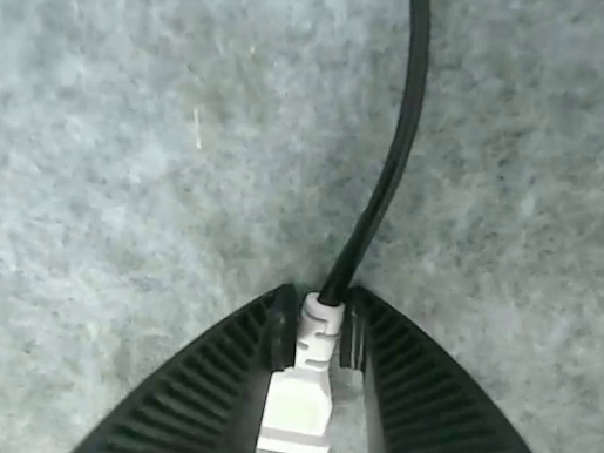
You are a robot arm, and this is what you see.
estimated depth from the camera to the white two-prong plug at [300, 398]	12.3 centimetres
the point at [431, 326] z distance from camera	12.0 centimetres
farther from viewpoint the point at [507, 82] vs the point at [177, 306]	The point at [177, 306]
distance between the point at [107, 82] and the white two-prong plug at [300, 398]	7.9 centimetres
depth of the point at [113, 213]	11.2 centimetres
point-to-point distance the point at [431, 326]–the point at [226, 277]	4.7 centimetres
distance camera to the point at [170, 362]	10.0 centimetres
